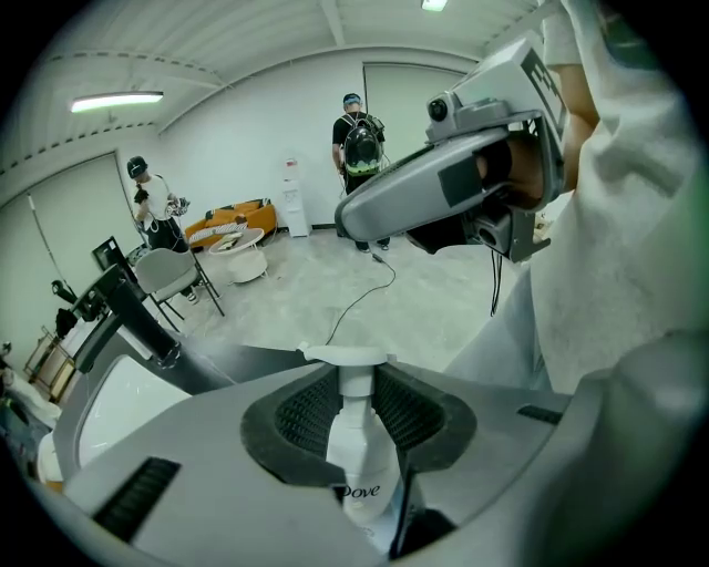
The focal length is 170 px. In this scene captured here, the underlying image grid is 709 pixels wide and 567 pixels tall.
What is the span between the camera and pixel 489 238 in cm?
11.5

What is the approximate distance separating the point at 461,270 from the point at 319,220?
93.12 inches

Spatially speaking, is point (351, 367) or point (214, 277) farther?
point (214, 277)

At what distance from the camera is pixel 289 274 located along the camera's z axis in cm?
182.4

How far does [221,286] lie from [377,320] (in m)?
1.836

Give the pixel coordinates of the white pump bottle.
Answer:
(357, 444)

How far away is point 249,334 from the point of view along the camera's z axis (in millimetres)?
1170

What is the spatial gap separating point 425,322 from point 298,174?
2.677 m

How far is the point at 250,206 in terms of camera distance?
254.4cm

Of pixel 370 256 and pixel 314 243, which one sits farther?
pixel 314 243

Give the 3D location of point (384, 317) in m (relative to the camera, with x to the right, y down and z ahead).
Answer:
(0.234, 0.279, 1.277)

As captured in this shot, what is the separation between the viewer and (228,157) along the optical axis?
7.007 feet

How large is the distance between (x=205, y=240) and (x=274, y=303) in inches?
96.33

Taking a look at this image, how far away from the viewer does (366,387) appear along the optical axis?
95 millimetres

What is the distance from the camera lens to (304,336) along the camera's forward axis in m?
1.172

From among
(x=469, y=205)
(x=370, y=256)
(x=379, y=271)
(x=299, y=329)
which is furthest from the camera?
(x=370, y=256)

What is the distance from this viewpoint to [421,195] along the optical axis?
7.5 cm

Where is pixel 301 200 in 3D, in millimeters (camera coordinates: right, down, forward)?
(-830, -1267, 2411)
